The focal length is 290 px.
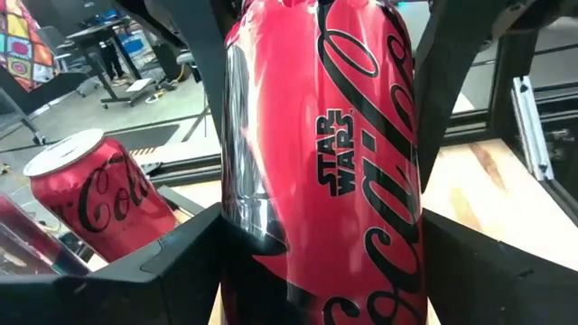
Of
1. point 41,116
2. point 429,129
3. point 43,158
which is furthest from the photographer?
point 41,116

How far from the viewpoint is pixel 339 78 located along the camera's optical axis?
7.5cm

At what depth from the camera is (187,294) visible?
0.070m

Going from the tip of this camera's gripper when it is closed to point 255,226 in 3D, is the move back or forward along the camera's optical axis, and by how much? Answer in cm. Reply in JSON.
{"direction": "back", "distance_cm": 3.4}

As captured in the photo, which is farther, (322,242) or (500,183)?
(500,183)

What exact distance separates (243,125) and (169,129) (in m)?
3.010

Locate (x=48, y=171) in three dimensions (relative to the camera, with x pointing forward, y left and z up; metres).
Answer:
(0.185, 0.156, -0.004)

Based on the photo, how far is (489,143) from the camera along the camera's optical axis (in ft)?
1.583

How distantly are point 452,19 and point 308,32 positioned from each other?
52 mm

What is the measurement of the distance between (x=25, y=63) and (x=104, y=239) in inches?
213.20

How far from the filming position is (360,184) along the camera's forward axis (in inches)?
2.84

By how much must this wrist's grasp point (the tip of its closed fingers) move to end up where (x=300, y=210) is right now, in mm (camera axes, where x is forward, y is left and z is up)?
(-38, 8, 8)

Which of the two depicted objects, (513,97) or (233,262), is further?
(513,97)

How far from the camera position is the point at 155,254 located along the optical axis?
66 mm

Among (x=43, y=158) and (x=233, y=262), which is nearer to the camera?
(x=233, y=262)

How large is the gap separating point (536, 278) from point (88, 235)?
249 millimetres

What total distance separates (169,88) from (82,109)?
4.347 feet

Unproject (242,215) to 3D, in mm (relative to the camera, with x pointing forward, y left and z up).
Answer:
(78, 13, -13)

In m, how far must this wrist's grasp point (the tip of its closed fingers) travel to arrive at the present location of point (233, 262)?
0.039

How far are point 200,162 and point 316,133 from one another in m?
0.605

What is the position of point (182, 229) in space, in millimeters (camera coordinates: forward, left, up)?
(81, 30, -18)

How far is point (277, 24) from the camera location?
0.079 metres

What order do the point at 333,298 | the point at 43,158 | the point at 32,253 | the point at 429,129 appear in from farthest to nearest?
the point at 43,158
the point at 32,253
the point at 429,129
the point at 333,298

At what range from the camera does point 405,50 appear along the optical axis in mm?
85

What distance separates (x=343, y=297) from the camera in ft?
0.228

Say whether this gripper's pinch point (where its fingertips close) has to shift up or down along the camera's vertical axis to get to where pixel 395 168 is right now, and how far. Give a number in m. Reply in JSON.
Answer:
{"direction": "up", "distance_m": 0.018}

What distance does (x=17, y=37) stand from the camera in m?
3.938
